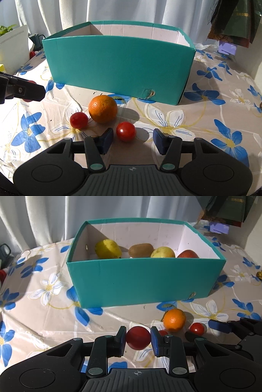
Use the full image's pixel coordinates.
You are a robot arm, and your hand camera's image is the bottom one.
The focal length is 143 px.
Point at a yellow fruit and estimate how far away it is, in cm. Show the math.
Position in the image: (163, 252)
Endpoints: (152, 252), (174, 252)
Span in the image = 174 - 152 = 22 px
Physical span ≈ 5.4 cm
Distance = focal length · physical span / span in the image = 143 · 5.4 / 22 = 35.1 cm
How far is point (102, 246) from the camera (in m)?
0.338
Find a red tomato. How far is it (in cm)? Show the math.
Position in the image: (138, 340)
Endpoints: (138, 325), (138, 350)
Span in the image = 350 - 325 = 25 px
Physical span ≈ 2.4 cm
Distance = focal length · physical span / span in the image = 143 · 2.4 / 25 = 13.7 cm
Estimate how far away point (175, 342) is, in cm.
9.3
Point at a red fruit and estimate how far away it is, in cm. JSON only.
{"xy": [187, 254], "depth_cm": 31.1}
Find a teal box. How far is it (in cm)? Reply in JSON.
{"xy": [144, 280], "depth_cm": 23.7}
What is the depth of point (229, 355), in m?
0.066
